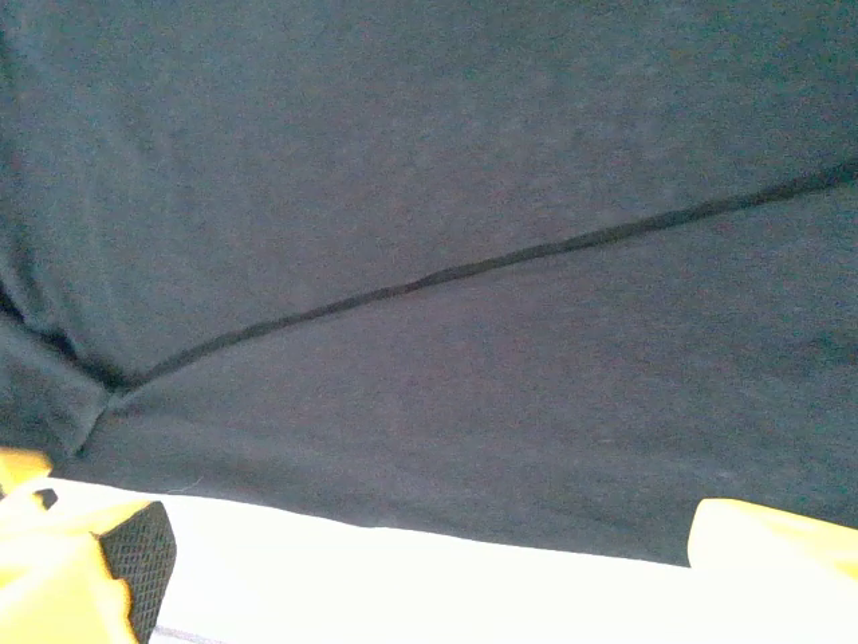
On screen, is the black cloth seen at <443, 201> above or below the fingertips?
Above.
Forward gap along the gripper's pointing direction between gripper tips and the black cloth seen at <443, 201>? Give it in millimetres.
145 mm.
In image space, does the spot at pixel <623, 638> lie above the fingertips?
No.
